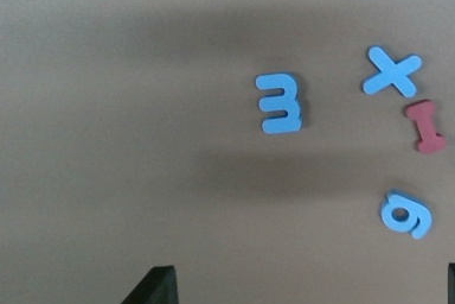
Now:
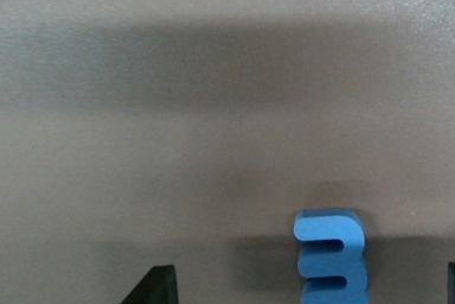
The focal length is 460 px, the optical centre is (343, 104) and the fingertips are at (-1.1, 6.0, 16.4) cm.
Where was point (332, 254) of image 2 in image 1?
[279, 97]
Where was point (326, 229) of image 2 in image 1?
[274, 82]
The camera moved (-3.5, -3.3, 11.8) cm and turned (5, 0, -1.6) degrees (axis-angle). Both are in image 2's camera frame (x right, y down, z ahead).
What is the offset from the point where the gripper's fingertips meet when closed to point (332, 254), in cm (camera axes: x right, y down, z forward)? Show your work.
Same point in image 1: (279, 97)
Lens distortion: small
Corrected for the turn = (279, 97) rotated by (-5, 0, 1.6) degrees = (279, 135)
Parallax in y = 135 - 254 = -119 px
Pixels from centre = 135 - 104 = 31 px
Depth = (focal length * move down - pixels from centre * move ahead) / parallax = (460 * (-3.3) - 31 * 11.8) / (-119) = (-1518 - 365.8) / (-119) = -1883.8 / (-119) = 15.8 cm
Right of the camera = (x - centre x) * depth / focal length = (332 - 343) * 15.8 / 460 = -0.4 cm
Down from the camera = (y - centre y) * depth / focal length = (254 - 104) * 15.8 / 460 = 5.2 cm
From the fingertips = (right, down, depth) - fingertips = (-0.4, 5.2, 15.8) - (-1.1, 6.0, 16.4) = (0.7, -0.8, -0.6) cm
Between the fingers? yes
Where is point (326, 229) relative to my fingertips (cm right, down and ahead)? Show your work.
Same point in image 1: (274, 82)
Lens distortion: small
Corrected for the turn = (274, 82) rotated by (-5, 0, 1.6) degrees = (274, 120)
Parallax in y = 120 - 229 = -109 px
Pixels from centre = 120 - 104 = 16 px
Depth = (focal length * move down - pixels from centre * move ahead) / parallax = (460 * (-3.3) - 16 * 11.8) / (-109) = (-1518 - 188.8) / (-109) = -1706.8 / (-109) = 15.7 cm
Right of the camera = (x - centre x) * depth / focal length = (326 - 343) * 15.7 / 460 = -0.6 cm
Down from the camera = (y - centre y) * depth / focal length = (229 - 104) * 15.7 / 460 = 4.3 cm
From the fingertips = (right, down, depth) - fingertips = (-0.6, 4.3, 15.7) - (-1.1, 6.0, 16.4) = (0.5, -1.7, -0.7) cm
Between the fingers? maybe
